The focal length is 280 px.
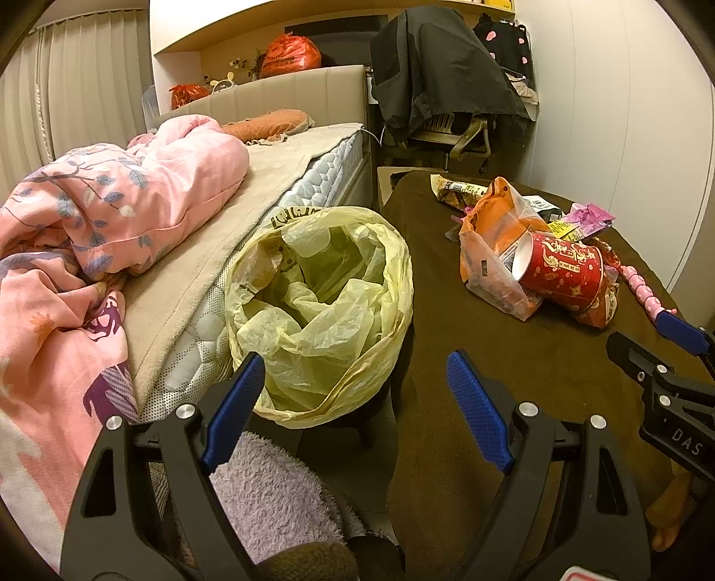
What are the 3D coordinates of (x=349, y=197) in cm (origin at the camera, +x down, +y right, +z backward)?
(-33.2, -1.7, -100.6)

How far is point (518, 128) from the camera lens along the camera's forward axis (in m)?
0.90

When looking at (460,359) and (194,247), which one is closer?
(460,359)

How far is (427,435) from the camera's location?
0.16 metres

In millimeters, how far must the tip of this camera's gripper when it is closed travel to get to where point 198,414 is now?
79

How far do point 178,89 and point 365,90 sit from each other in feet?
4.49

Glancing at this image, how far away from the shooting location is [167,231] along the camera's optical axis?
314 mm

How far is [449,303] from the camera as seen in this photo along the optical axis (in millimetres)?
247

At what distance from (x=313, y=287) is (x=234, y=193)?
27.7cm

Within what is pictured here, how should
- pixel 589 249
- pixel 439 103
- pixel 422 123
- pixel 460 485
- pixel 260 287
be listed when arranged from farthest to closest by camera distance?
pixel 422 123, pixel 439 103, pixel 260 287, pixel 589 249, pixel 460 485

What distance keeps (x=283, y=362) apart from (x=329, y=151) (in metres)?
0.69

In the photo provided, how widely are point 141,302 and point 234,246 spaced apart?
0.15m

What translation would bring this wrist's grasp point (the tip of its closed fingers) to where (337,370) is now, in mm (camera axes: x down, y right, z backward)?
(37, -14, -95)

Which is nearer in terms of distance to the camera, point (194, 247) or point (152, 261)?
point (152, 261)

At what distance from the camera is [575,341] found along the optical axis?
7.87 inches

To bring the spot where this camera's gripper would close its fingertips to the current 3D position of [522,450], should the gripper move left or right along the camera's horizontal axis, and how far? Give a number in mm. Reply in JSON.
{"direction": "right", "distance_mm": 45}

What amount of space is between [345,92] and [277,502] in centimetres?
149.9

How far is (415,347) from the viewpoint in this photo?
21.6 centimetres

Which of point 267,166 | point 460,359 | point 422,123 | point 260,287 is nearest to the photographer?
point 460,359

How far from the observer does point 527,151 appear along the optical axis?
4.057 feet

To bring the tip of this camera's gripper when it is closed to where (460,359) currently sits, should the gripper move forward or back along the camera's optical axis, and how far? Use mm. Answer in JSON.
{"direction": "back", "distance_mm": 28}

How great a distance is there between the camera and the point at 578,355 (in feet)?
0.61

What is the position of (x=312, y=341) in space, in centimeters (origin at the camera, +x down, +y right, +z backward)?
(4.6, -3.4, -22.2)

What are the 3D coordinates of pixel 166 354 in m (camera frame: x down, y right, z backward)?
(0.067, -0.181, -0.215)

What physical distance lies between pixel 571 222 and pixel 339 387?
0.36 meters

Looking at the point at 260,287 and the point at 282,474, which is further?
the point at 260,287

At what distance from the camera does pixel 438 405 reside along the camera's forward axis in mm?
175
